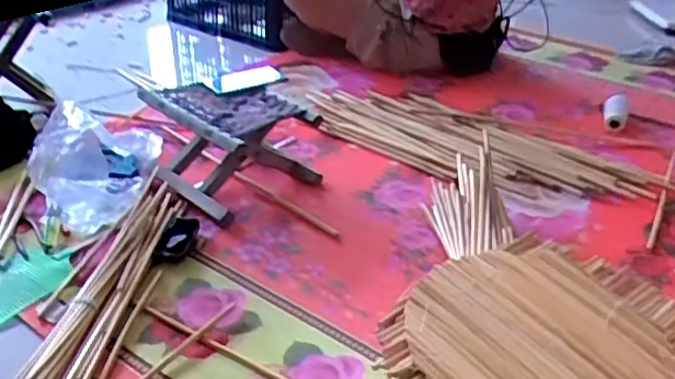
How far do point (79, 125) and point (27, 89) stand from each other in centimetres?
48.2

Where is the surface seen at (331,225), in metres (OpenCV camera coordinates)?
(-0.011, 0.063, 1.232)

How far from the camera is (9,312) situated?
39.80 inches

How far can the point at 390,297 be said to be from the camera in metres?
1.069

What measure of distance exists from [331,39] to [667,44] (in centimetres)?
89.2

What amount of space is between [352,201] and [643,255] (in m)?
0.516

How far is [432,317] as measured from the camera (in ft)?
2.863

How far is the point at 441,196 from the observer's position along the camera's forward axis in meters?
1.239

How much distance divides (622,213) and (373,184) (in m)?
0.470

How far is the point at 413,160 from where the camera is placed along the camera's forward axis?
4.592 ft

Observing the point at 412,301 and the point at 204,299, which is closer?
the point at 412,301

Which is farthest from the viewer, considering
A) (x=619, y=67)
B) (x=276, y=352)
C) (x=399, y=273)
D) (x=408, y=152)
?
(x=619, y=67)

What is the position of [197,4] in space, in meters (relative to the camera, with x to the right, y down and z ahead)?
(-0.386, -0.510, 1.918)

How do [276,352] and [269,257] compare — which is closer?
[276,352]

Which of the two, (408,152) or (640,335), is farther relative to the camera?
(408,152)

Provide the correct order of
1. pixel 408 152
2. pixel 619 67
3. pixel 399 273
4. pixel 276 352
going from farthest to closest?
pixel 619 67, pixel 408 152, pixel 399 273, pixel 276 352

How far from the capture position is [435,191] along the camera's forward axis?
1257mm

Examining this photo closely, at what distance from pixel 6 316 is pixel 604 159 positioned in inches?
45.37

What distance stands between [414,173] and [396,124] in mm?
182

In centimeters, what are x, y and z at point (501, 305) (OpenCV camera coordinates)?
(21.2, 15.0, 89.8)

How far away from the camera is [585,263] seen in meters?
1.027

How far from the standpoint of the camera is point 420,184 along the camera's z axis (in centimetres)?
131.1

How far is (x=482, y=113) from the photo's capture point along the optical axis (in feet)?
5.150
